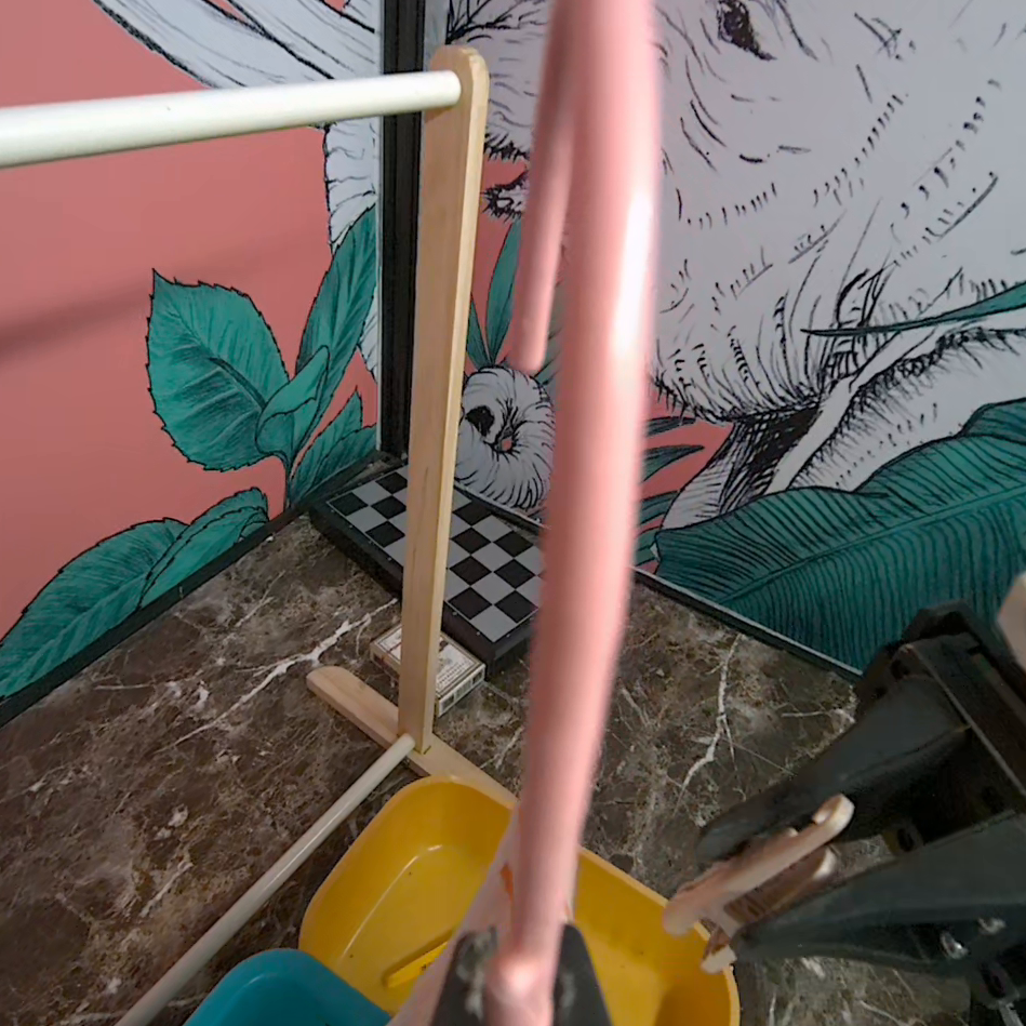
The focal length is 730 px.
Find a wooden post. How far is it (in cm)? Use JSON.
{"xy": [452, 133], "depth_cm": 33.4}
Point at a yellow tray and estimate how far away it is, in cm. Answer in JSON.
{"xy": [395, 895], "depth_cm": 50.6}
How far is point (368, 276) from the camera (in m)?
0.836
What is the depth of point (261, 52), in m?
0.620
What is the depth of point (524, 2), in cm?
67.9
